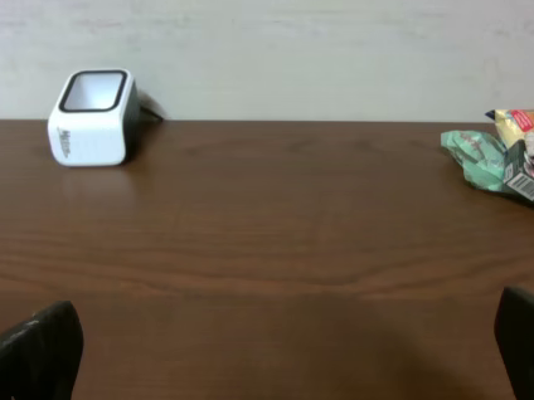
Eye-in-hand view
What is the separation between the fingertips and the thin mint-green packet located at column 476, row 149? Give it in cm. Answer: 44.3
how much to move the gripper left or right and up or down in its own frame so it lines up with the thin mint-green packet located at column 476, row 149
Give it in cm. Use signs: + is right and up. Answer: (22.5, -8.7)
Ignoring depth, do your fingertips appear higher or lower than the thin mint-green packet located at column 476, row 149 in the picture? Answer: lower
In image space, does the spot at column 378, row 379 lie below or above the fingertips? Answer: below
